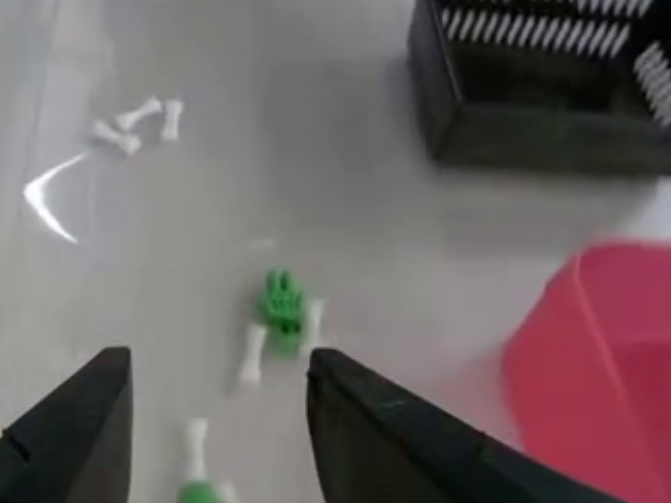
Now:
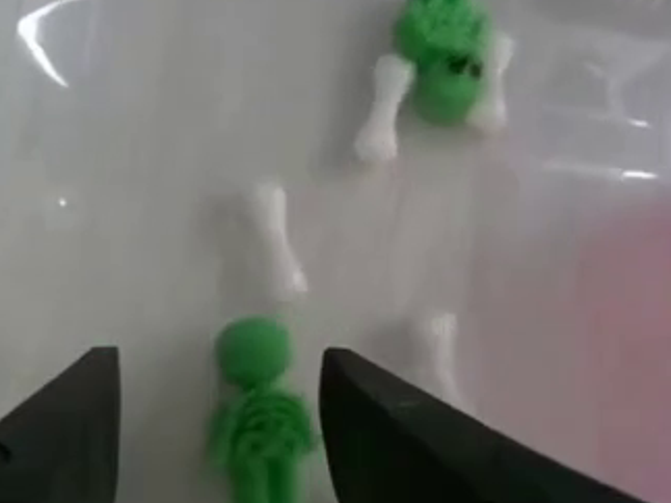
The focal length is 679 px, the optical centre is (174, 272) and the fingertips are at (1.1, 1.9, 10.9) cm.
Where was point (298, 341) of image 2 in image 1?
[217, 495]
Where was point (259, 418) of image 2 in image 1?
out of view
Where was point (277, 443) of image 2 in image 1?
out of view
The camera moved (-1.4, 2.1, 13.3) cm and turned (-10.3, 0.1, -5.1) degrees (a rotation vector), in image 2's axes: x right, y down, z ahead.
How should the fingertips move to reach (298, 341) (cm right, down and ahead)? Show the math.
Match in image 1: (217, 495)
Lens distortion: small
With the camera's turn undone = (217, 495) rotated by (10.3, -0.1, 5.1) degrees = (200, 369)
Parallax in x = 200 - 298 = -98 px
Pixels from centre = 200 - 174 = 26 px
Depth = (focal length · move right - pixels from centre · move ahead) / parallax = (679 · (-1.4) - 26 · 13.3) / (-98) = (-950.6 - 345.8) / (-98) = -1296.4 / (-98) = 13.2 cm
Right of the camera = (x - centre x) · depth / focal length = (298 - 174) · 13.2 / 679 = 2.4 cm
Down from the camera = (y - centre y) · depth / focal length = (341 - 272) · 13.2 / 679 = 1.3 cm
Offset = (right, down, depth) - fingertips = (2.4, 1.3, 13.2) - (1.1, 1.9, 10.9) = (1.3, -0.6, 2.3) cm
Between the fingers? no
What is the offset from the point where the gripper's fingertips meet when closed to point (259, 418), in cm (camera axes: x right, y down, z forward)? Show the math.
Match in image 1: out of view, so can't triangulate
Depth ≈ 11.5 cm
Right of the camera = (x - centre x) · depth / focal length = (259 - 174) · 11.5 / 679 = 1.4 cm
Down from the camera = (y - centre y) · depth / focal length = (418 - 272) · 11.5 / 679 = 2.5 cm
Offset = (right, down, depth) - fingertips = (1.4, 2.5, 11.5) - (1.1, 1.9, 10.9) = (0.3, 0.6, 0.6) cm
Between the fingers? yes
